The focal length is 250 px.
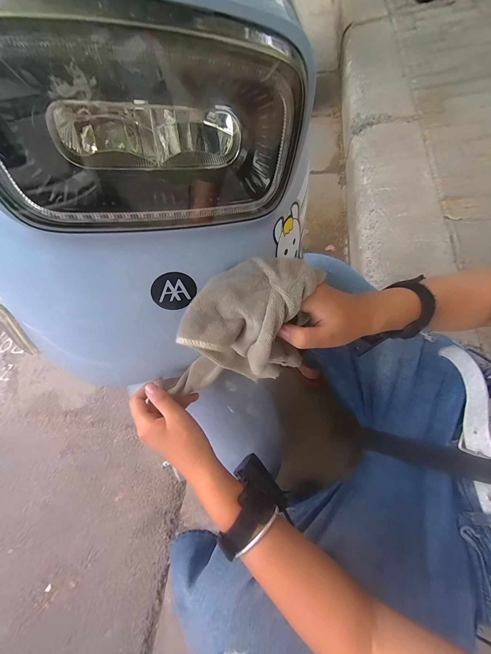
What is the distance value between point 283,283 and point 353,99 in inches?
55.30

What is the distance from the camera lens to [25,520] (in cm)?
76.2

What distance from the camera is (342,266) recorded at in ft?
1.503

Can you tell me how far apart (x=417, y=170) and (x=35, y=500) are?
1643 mm

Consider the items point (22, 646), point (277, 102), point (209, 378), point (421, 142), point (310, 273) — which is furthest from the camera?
point (421, 142)

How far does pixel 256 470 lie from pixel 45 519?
0.841 metres

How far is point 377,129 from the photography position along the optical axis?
1.004 meters

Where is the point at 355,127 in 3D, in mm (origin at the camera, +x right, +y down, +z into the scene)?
(458, -835, 1065)

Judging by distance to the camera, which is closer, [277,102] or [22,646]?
[277,102]

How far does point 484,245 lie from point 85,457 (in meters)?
1.364

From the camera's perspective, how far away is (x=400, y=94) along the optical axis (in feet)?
3.499

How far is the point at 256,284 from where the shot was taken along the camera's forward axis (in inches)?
8.66

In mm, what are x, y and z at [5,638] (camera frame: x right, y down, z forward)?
(-609, 791, 647)

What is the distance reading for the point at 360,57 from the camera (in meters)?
1.175

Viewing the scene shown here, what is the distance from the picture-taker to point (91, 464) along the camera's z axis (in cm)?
79.5

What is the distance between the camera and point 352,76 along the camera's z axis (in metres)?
1.150

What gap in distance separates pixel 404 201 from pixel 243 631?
3.494 ft

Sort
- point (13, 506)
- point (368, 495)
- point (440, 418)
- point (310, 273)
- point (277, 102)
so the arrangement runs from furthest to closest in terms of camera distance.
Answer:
point (13, 506)
point (440, 418)
point (368, 495)
point (310, 273)
point (277, 102)

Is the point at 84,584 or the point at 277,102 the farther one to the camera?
the point at 84,584

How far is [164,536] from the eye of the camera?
2.319ft

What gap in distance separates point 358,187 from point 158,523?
127.7 cm

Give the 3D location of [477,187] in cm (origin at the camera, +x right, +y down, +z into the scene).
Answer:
(73.3, -44.2, 80.5)

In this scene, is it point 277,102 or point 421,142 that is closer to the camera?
point 277,102
